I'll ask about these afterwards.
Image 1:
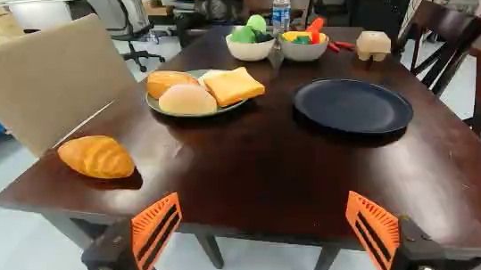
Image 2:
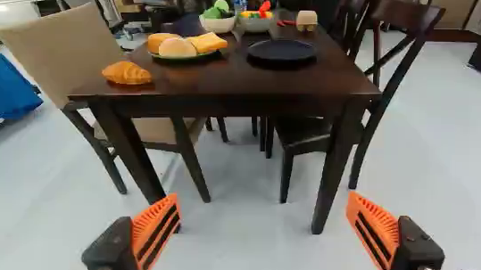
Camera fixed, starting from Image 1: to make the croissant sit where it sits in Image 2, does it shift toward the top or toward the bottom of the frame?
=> toward the top
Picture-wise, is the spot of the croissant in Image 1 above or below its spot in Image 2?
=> below
